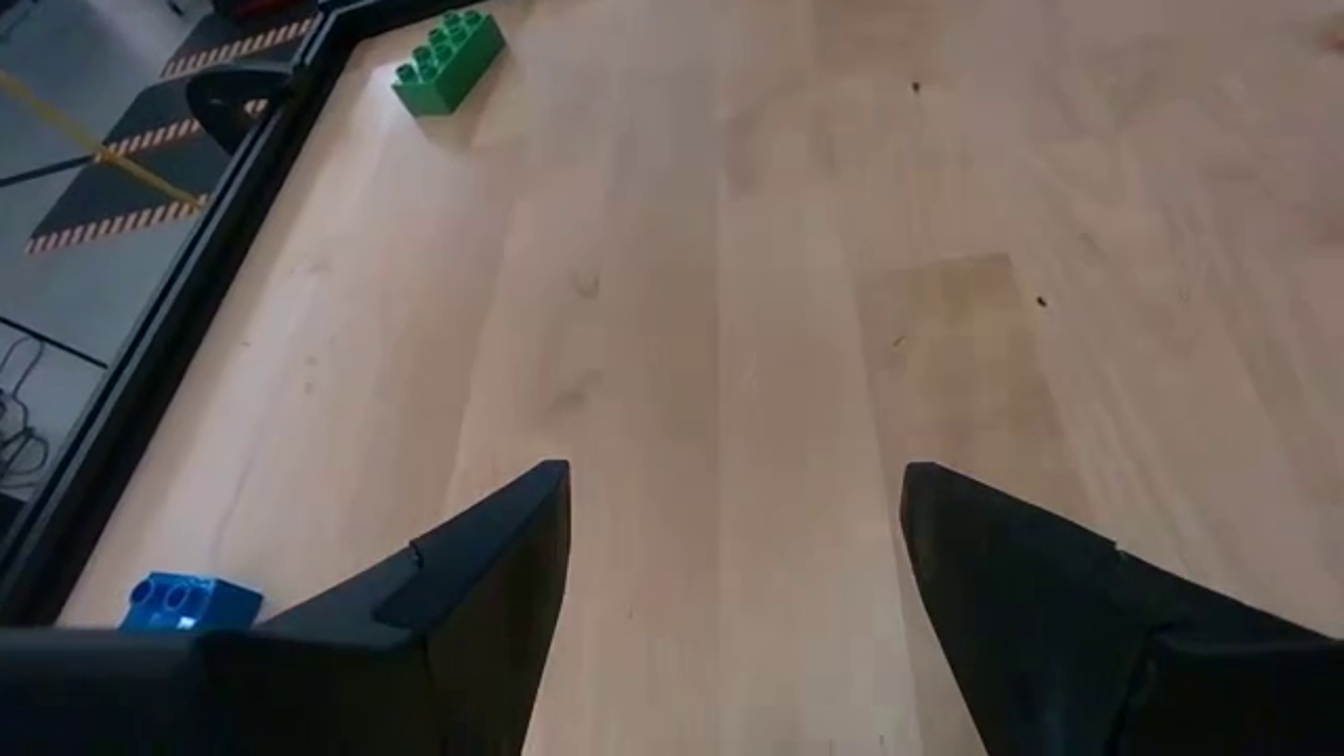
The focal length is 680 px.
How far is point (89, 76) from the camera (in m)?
3.244
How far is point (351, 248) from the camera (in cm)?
32.3
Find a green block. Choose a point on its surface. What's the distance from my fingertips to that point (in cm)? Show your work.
Where the fingertips would meet: pixel (740, 503), depth ≈ 11.0 cm
Green block: pixel (442, 74), depth ≈ 35.8 cm
Forward = object depth - fingertip depth = 35.8 - 11.0 = 24.8 cm
Right of the fingertips ≈ -13.4 cm
Down from the fingertips ≈ -18.3 cm
Distance = √(forward² + right² + down²) = √(24.8² + (-13.4)² + (-18.3)²) = 33.6 cm
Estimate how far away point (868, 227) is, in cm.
23.6
